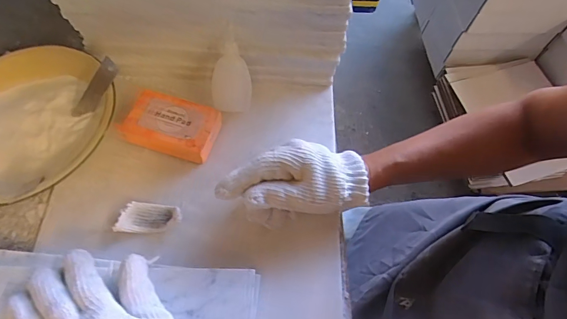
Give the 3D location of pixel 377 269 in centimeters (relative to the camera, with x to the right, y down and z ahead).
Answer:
(12.5, 14.6, 49.2)

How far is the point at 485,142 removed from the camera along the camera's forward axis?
1.184 ft

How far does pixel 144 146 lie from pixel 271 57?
18.3 centimetres

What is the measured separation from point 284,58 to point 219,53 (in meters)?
0.081

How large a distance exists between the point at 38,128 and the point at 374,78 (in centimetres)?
120.4

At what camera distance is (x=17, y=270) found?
0.350 m

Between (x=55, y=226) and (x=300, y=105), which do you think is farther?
(x=300, y=105)

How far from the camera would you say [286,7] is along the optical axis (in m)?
0.388

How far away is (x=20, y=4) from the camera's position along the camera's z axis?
517 millimetres

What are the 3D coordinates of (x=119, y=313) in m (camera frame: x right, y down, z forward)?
(-0.132, 0.124, 0.304)

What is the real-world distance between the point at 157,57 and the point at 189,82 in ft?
0.158

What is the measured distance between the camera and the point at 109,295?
0.314 m

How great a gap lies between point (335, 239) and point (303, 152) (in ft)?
0.356

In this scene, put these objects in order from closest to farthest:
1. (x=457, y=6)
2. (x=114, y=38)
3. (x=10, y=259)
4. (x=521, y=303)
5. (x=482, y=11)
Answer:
(x=521, y=303)
(x=10, y=259)
(x=114, y=38)
(x=482, y=11)
(x=457, y=6)

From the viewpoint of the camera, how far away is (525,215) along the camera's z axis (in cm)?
38.5

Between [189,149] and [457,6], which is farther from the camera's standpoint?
[457,6]

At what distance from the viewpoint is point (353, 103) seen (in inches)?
53.91

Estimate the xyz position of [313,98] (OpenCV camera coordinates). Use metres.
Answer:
(0.039, -0.080, 0.474)

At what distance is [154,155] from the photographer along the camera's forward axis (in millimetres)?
421

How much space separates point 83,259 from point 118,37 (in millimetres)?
247

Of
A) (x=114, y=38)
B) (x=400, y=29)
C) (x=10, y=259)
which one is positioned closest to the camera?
(x=10, y=259)

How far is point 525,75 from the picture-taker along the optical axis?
1.149 meters

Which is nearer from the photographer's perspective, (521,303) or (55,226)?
(521,303)
